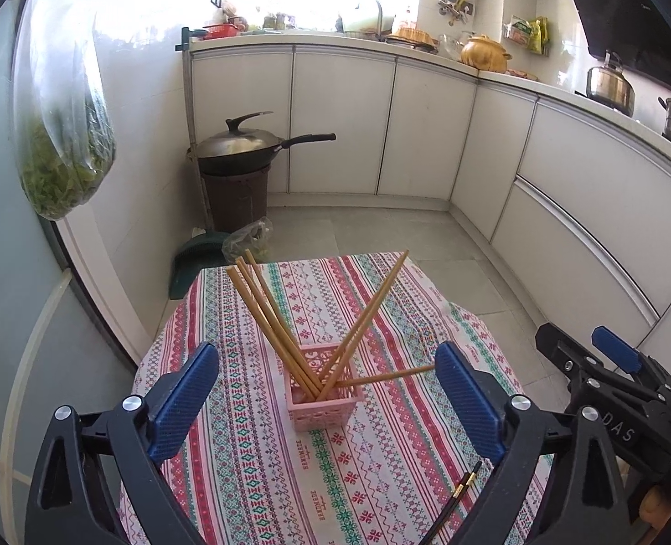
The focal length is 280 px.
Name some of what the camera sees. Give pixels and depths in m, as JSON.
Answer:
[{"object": "wooden chopsticks", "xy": [278, 331], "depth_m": 0.273}, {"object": "patterned tablecloth", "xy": [246, 473], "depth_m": 0.262}, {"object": "lidded wok", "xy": [241, 147], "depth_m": 0.759}, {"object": "pink basket", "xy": [323, 404], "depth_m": 0.256}]

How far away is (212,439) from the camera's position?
28.9 cm

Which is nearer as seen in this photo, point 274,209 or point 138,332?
point 138,332

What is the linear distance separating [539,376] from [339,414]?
2.489 ft

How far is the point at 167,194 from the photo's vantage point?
763 millimetres

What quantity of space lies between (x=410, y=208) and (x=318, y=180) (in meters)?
0.488

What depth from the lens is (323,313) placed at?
18.33 inches

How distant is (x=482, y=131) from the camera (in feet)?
3.241

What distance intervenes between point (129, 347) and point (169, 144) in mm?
693

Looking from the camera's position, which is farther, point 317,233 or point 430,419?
point 317,233

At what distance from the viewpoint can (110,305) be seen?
0.316m

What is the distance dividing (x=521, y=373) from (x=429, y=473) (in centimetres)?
60.6

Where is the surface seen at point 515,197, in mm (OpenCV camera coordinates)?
(672, -278, 867)

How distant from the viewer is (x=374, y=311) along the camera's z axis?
0.286 meters

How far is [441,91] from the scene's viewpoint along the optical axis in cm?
95.5

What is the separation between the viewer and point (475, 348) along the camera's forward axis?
43.5 cm

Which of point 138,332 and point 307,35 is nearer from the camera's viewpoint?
point 138,332

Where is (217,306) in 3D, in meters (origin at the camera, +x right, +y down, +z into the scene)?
(-0.206, 0.060, 0.460)
